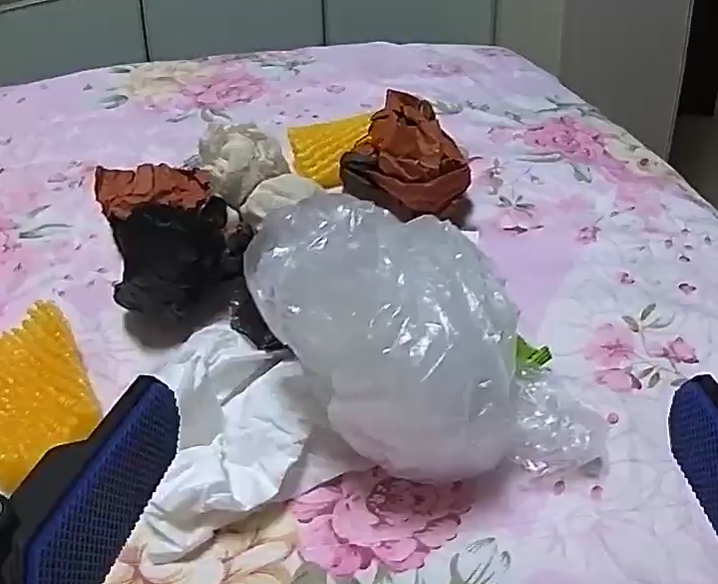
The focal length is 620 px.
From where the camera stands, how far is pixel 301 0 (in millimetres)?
1112

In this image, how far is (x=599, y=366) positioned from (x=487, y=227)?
120mm

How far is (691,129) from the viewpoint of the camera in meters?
2.083

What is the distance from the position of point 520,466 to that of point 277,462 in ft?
0.272

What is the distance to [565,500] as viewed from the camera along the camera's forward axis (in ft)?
0.628

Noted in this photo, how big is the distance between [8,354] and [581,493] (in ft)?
0.760

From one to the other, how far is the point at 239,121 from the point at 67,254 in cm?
19.0

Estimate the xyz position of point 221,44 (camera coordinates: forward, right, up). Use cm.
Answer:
(112.7, -28.0, 48.0)

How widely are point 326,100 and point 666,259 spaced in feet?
0.996

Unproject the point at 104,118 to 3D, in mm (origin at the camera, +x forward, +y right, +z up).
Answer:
(479, -221, 141)

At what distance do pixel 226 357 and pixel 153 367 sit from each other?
0.163 ft

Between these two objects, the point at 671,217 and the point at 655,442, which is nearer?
the point at 655,442

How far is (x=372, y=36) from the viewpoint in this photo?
46.86 inches

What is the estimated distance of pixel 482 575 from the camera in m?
0.173

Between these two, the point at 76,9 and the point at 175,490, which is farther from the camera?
the point at 76,9

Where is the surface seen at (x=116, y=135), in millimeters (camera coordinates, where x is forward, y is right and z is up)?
(451, -195, 118)

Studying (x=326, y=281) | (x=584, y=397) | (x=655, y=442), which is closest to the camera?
(x=326, y=281)

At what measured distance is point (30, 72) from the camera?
1056mm

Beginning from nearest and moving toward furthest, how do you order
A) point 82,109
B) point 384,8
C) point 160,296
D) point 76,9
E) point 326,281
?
point 326,281, point 160,296, point 82,109, point 76,9, point 384,8

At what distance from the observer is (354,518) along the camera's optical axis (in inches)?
7.67

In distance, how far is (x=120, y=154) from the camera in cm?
42.5

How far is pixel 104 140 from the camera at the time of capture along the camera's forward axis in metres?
0.445

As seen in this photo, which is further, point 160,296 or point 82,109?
point 82,109
